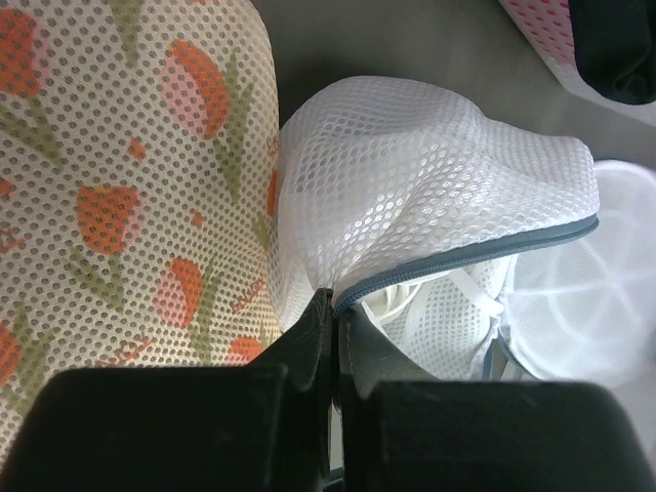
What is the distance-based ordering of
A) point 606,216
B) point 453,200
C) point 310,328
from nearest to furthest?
point 310,328
point 453,200
point 606,216

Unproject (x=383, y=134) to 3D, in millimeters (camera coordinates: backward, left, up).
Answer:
(-141, -18, 39)

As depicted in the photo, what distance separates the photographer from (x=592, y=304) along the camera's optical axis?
289 millimetres

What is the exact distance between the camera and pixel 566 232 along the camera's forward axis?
5.20 inches

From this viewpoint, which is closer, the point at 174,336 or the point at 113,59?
the point at 113,59

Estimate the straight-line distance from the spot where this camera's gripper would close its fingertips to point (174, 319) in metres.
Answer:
0.06

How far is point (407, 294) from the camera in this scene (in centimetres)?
22.0

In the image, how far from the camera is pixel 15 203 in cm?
11.6

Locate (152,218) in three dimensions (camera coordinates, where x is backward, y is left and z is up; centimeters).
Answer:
(-13.3, 6.0, 0.9)

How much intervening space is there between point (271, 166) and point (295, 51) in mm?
74

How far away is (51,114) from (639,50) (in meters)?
0.20

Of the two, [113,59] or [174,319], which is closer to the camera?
[113,59]

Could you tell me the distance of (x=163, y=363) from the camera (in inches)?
5.96

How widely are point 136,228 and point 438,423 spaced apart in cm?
12.7

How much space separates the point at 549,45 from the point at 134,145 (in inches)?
10.40

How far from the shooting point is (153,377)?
0.03 meters

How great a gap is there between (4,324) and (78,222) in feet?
0.13

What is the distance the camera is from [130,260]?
0.440 feet

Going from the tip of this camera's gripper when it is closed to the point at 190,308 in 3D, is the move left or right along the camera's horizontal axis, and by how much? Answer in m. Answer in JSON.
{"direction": "left", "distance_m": 0.057}

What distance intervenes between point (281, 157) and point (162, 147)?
1.83 inches

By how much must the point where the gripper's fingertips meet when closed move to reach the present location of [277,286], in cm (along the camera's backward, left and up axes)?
(-2.4, 2.5, 0.2)

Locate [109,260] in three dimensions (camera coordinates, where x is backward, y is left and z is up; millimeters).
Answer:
(-131, 74, -5)

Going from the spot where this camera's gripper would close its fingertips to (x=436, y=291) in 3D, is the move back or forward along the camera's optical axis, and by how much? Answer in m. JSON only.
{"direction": "forward", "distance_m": 0.076}

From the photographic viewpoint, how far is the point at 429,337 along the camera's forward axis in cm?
23.0

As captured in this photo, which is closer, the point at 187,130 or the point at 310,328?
the point at 310,328

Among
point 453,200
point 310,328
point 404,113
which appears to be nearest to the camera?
point 310,328

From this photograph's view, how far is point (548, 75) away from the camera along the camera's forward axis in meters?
0.32
